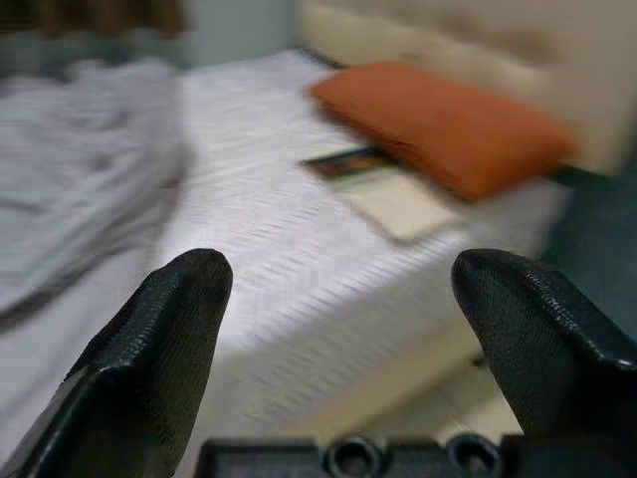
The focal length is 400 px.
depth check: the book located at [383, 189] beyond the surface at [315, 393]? yep
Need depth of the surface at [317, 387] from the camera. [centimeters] 55.7cm
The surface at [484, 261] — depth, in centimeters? 9.1cm
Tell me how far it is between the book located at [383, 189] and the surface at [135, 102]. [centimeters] 57.1cm
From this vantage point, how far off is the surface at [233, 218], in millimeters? 594mm
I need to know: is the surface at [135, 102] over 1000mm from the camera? nope
